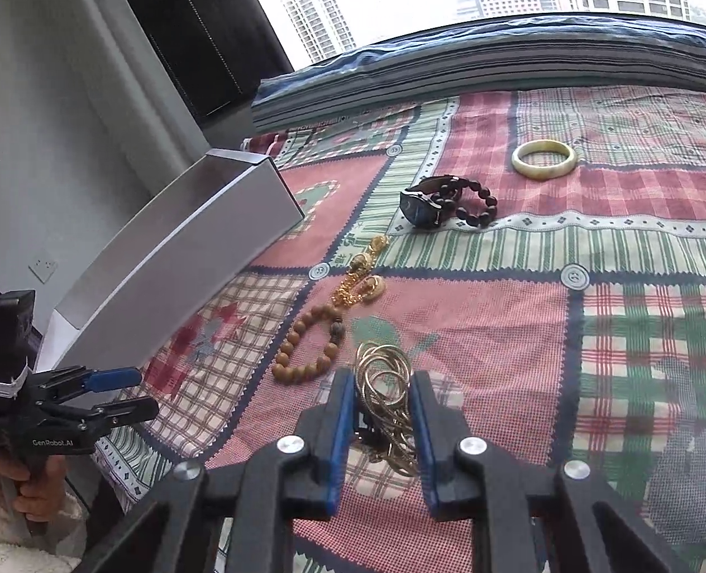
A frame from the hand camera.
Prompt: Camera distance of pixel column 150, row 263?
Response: 35.1 cm

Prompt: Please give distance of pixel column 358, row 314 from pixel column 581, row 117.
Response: 40.7 cm

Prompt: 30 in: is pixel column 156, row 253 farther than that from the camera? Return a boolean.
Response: False

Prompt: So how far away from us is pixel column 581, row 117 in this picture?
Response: 35.4 cm

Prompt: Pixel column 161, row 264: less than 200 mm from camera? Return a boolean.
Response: False

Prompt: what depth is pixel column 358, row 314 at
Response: 29.7 cm

